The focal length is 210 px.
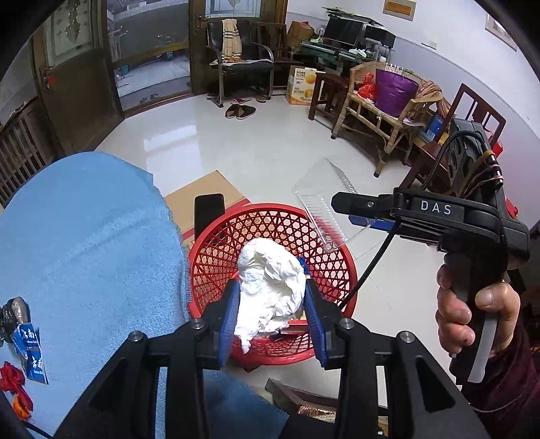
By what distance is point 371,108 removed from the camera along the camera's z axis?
1111mm

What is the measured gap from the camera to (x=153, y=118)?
1.636 metres

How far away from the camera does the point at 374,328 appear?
2.232 feet

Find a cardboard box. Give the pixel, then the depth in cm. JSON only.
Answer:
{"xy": [203, 192], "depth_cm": 48.9}

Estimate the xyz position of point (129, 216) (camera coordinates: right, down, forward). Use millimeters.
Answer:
(-200, -22, 249)

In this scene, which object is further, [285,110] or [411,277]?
[285,110]

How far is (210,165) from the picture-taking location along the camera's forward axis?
1243 mm

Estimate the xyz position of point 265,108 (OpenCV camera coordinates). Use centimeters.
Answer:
(-4.0, -121.5, 178.3)

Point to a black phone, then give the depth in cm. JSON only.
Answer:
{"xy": [209, 209], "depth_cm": 44.8}

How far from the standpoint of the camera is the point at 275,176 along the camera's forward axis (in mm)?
1213

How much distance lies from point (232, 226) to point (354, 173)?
1.234 meters

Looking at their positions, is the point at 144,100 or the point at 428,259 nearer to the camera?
the point at 428,259

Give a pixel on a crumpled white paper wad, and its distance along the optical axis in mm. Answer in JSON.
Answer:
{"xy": [270, 287], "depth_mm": 117}

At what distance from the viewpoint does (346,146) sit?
150.0 cm

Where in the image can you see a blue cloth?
[84, 253]

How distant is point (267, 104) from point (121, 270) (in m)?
2.111

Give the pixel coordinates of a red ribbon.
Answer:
[12, 375]

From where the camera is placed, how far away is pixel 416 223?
3.83 inches

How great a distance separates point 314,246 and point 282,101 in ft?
7.020

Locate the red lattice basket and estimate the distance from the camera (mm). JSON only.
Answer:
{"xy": [209, 243], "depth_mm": 302}

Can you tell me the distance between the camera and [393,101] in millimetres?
989

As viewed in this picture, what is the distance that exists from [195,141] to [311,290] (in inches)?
61.94

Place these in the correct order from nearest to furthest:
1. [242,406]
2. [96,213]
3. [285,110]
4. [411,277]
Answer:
[242,406]
[96,213]
[411,277]
[285,110]
